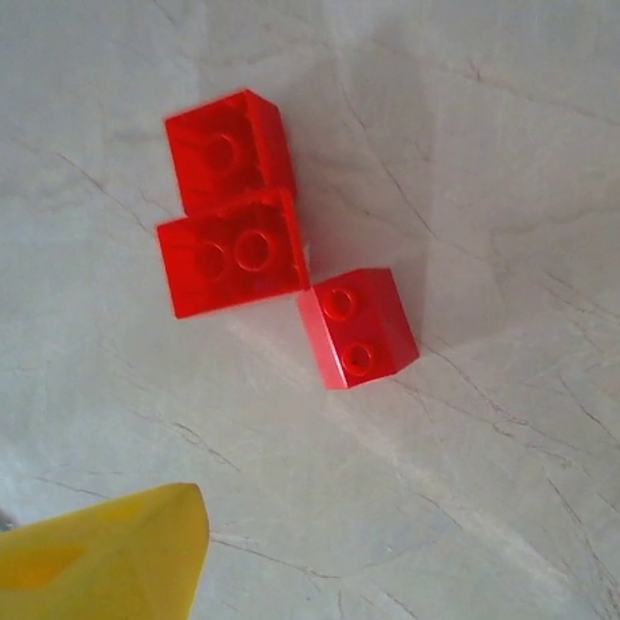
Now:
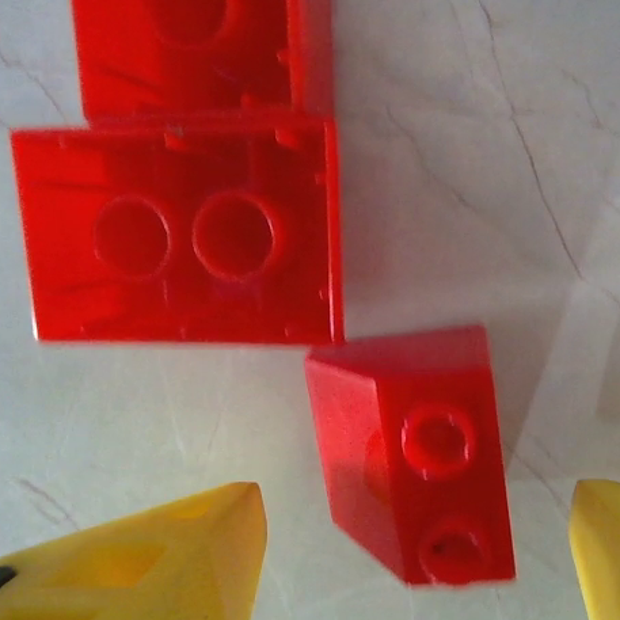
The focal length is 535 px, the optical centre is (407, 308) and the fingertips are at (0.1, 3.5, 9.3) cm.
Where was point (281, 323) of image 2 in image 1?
[278, 284]
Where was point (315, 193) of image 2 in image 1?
[284, 222]
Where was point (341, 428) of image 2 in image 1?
[313, 325]
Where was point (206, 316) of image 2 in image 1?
[246, 290]
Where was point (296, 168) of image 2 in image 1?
[274, 213]
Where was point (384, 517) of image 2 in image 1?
[333, 354]
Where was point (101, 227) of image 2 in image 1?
[196, 259]
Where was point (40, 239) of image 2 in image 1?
[172, 273]
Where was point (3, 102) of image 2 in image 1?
[148, 221]
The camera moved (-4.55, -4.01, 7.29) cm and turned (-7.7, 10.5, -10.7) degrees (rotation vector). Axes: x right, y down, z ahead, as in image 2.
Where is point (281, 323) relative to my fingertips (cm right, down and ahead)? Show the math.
Match in image 1: (278, 284)
Lens distortion: small
With the camera's turn undone = (278, 284) rotated by (7.7, -10.5, 10.7) degrees = (180, 172)
Parallax in y = 172 - 323 = -151 px
Pixels from centre = 172 - 308 = -136 px
Depth = (focal length * move down - pixels from centre * move ahead) / parallax = (535 * (-4.01) - (-136) * 7.29) / (-151) = (-2145.35 - (-991.44)) / (-151) = -1153.91 / (-151) = 7.6 cm
Right of the camera = (x - centre x) * depth / focal length = (281 - 407) * 7.6 / 535 = -1.8 cm
Down from the camera = (y - centre y) * depth / focal length = (323 - 308) * 7.6 / 535 = 0.2 cm
Offset = (right, down, depth) - fingertips = (-1.8, 0.2, 7.6) - (0.1, 3.5, 9.3) = (-1.9, -3.3, -1.7) cm
Between the fingers? no
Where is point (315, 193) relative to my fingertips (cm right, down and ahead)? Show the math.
Match in image 1: (284, 222)
Lens distortion: small
With the camera's turn undone = (284, 222) rotated by (7.7, -10.5, 10.7) degrees = (196, 105)
Parallax in x = 196 - 315 = -119 px
Pixels from centre = 196 - 407 = -211 px
Depth = (focal length * move right - pixels from centre * move ahead) / parallax = (535 * (-4.55) - (-211) * 7.29) / (-119) = (-2434.25 - (-1538.19)) / (-119) = -896.06 / (-119) = 7.5 cm
Right of the camera = (x - centre x) * depth / focal length = (315 - 407) * 7.5 / 535 = -1.3 cm
Down from the camera = (y - centre y) * depth / focal length = (193 - 308) * 7.5 / 535 = -1.6 cm
Offset = (right, down, depth) - fingertips = (-1.3, -1.6, 7.5) - (0.1, 3.5, 9.3) = (-1.4, -5.1, -1.8) cm
Between the fingers? no
